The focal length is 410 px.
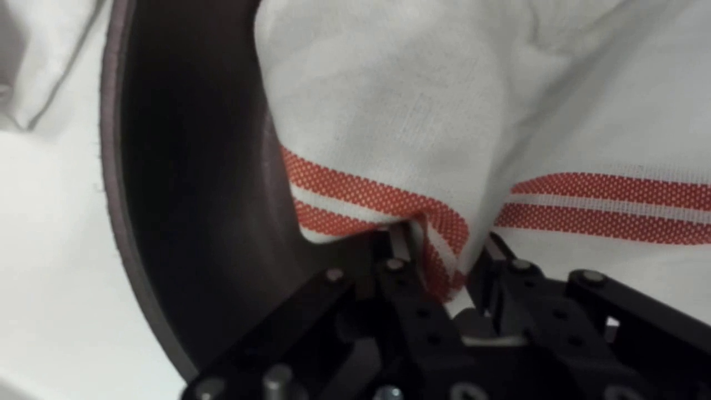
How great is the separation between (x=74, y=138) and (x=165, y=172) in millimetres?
67

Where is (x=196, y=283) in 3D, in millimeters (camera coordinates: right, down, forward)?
(-65, 34, 169)

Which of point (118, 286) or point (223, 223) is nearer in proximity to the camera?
point (223, 223)

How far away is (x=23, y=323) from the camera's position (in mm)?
218

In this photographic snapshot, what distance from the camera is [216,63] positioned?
158mm

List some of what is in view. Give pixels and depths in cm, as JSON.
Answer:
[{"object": "towel", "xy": [383, 100], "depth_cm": 13.1}]

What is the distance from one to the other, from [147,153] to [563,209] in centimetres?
16.2

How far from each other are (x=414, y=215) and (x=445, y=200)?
0.47 inches

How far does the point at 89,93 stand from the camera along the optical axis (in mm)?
182

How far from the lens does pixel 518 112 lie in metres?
0.144

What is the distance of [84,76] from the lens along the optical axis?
0.180 meters

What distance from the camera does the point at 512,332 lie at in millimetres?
118

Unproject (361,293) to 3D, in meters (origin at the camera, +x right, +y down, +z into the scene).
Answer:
(0.002, 0.028, 0.123)

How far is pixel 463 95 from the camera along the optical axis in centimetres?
13.1

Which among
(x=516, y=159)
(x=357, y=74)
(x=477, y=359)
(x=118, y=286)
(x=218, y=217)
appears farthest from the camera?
(x=118, y=286)

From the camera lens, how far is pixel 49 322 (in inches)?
8.58

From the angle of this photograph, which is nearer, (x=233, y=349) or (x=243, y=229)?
(x=233, y=349)

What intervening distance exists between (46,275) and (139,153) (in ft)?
0.387
